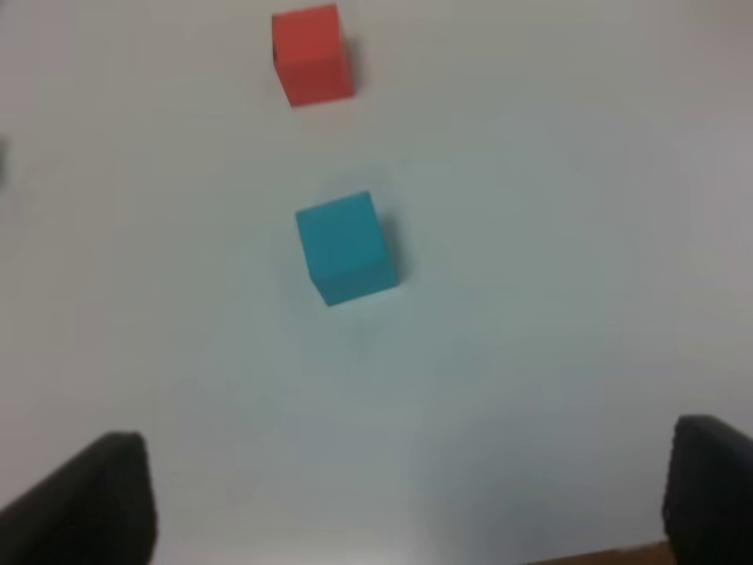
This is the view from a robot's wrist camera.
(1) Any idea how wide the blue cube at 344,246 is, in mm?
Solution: 39
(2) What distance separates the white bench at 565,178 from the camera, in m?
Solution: 0.388
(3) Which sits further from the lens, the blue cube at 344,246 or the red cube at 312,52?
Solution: red cube
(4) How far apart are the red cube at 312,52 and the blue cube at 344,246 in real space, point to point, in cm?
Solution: 12.9
